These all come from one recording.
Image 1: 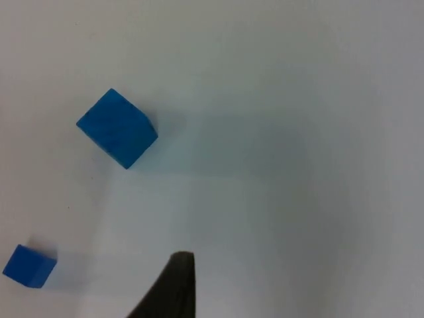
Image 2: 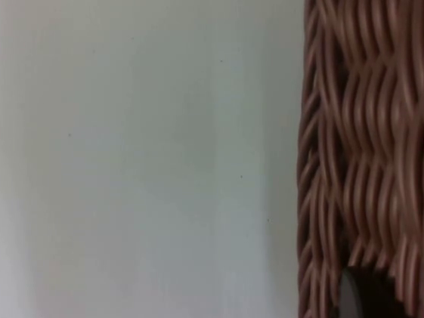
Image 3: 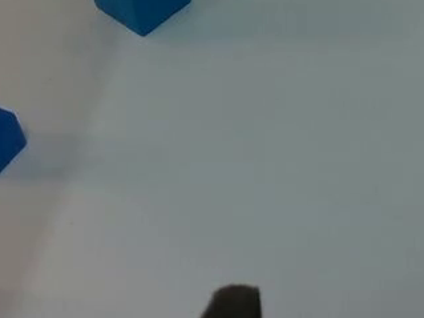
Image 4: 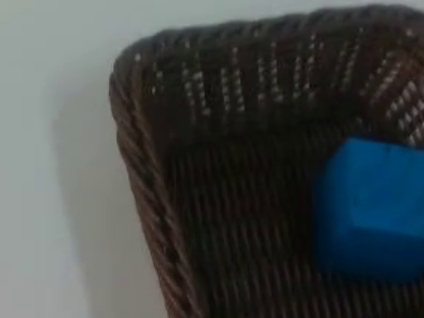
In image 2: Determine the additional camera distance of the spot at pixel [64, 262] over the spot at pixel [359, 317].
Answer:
0.115 meters.
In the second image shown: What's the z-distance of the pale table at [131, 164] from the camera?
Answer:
0.242 meters.
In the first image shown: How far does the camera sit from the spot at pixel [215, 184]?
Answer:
0.403 meters.
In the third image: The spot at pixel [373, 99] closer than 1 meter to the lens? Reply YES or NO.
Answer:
YES.
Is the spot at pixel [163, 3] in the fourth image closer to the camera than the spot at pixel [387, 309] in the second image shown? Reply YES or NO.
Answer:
NO.
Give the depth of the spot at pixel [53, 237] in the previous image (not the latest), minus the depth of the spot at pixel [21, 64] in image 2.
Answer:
0.255 meters.
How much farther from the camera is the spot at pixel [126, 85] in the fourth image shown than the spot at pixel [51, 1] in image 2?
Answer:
0.225 meters.
